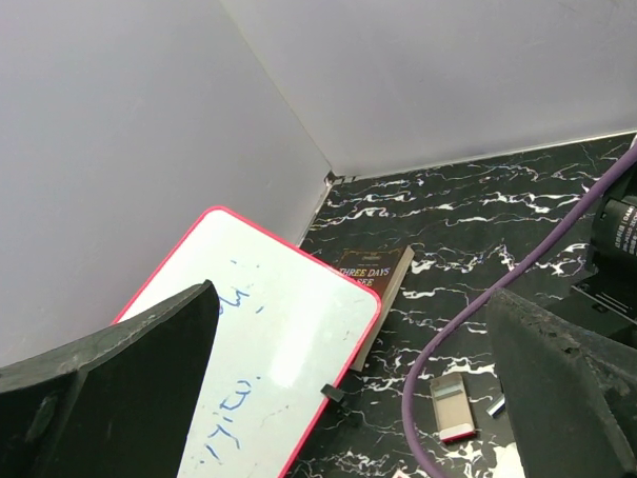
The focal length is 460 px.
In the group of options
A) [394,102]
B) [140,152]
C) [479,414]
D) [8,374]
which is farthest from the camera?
[394,102]

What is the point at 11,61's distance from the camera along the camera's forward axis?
0.599 m

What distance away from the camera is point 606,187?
0.255 meters

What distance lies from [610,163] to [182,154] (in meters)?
0.659

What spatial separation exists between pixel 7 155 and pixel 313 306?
0.425 m

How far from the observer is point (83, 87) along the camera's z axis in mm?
660

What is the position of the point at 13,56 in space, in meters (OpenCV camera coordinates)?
(-0.381, -0.229, 0.600)

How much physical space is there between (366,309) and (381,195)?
1.078 feet

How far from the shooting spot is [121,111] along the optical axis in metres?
0.699

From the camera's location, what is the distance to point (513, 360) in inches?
4.71

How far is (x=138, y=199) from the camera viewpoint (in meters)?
0.714

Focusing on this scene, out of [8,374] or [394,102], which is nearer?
[8,374]

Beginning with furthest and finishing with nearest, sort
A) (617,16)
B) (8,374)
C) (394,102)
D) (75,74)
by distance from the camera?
(394,102) → (75,74) → (617,16) → (8,374)

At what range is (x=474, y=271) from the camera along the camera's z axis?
0.625m

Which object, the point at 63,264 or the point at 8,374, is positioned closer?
the point at 8,374

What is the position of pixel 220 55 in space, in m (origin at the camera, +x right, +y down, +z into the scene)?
(-0.173, -0.330, 0.833)

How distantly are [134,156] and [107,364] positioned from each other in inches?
26.82

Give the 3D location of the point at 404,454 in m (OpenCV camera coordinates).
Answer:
(0.099, 0.244, 0.506)

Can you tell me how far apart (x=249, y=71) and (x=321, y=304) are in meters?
0.504

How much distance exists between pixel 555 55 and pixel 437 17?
0.185 metres

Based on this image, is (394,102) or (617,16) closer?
(617,16)

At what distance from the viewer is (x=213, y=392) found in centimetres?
57.6

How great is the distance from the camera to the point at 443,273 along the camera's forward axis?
655 millimetres
